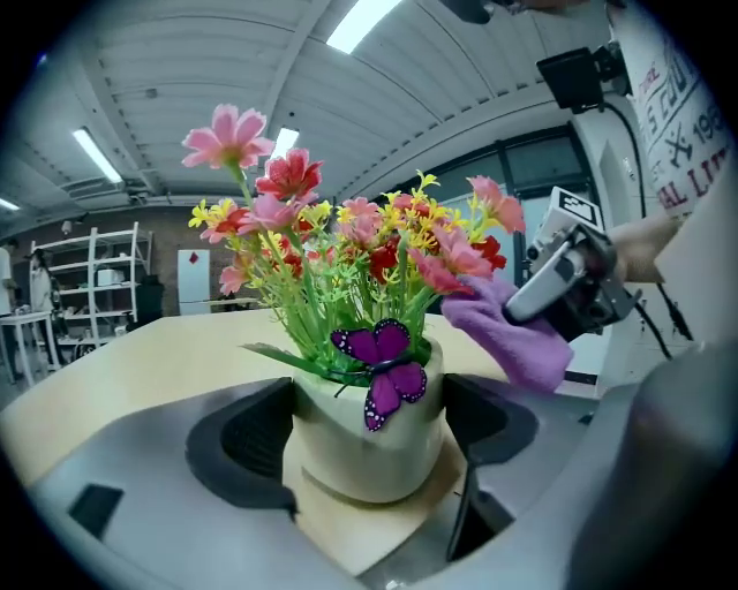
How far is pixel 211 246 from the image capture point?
2.739 meters

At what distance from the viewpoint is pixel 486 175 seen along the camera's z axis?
5.896 ft

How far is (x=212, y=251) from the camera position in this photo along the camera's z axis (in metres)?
2.757
